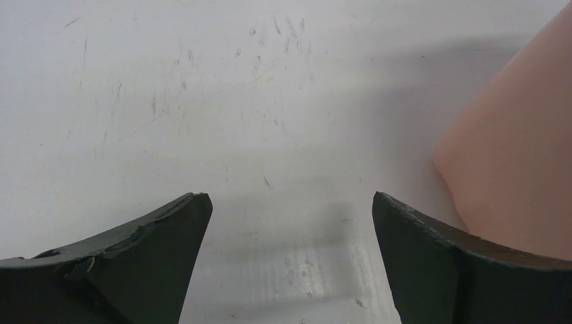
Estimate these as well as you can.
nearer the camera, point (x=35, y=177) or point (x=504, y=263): point (x=504, y=263)
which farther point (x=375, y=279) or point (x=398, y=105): point (x=398, y=105)
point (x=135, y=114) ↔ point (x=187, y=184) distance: 6.5 cm
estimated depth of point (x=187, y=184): 19.1 cm
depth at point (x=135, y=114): 20.5 cm
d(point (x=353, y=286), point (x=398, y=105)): 12.8 cm
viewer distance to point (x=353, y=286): 17.6 cm
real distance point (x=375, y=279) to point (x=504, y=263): 12.4 cm
